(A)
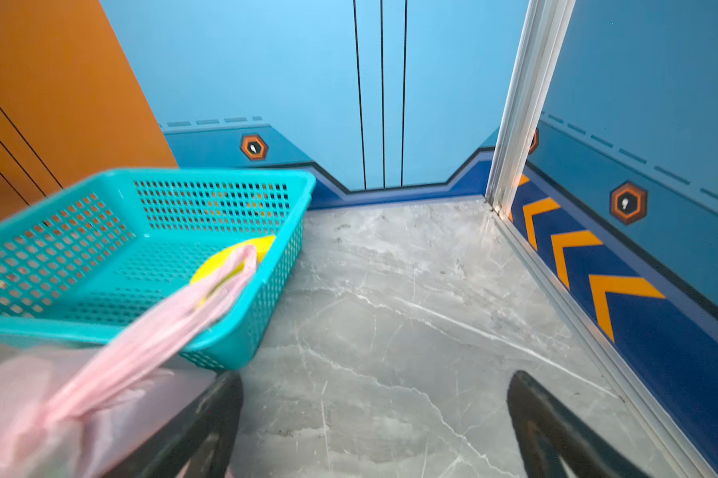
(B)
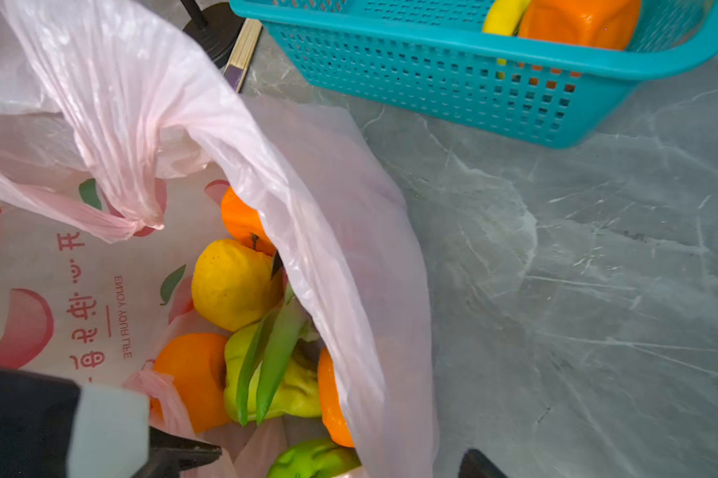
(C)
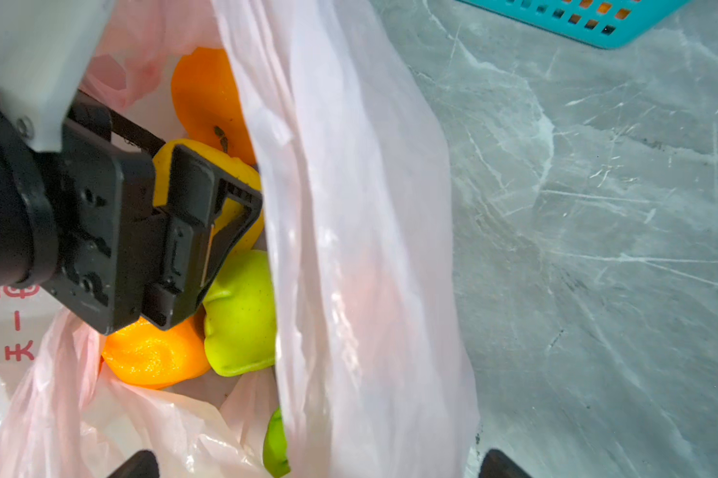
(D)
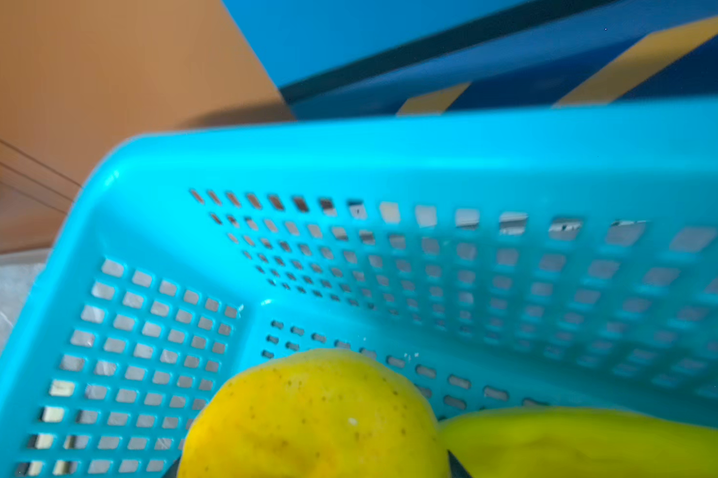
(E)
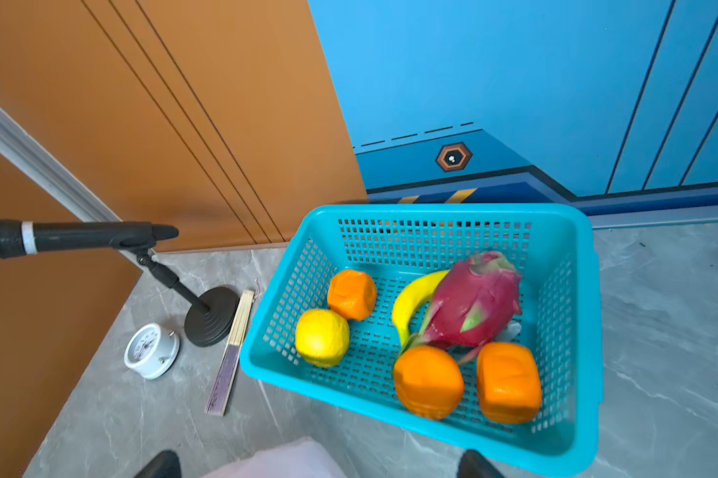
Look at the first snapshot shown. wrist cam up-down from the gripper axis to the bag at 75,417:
2.4 inches down
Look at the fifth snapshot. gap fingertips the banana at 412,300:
14.7 inches
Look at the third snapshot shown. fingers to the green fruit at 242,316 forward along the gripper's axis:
3.3 inches
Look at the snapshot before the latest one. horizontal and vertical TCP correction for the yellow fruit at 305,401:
0.1 inches left and 1.3 inches up
